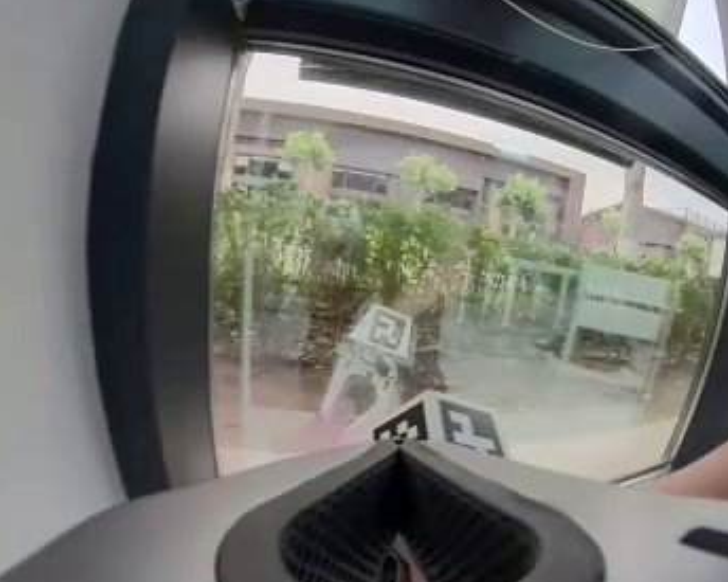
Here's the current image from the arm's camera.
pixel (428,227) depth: 14 inches
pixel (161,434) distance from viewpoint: 8 inches
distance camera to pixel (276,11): 8 inches
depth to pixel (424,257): 14 inches
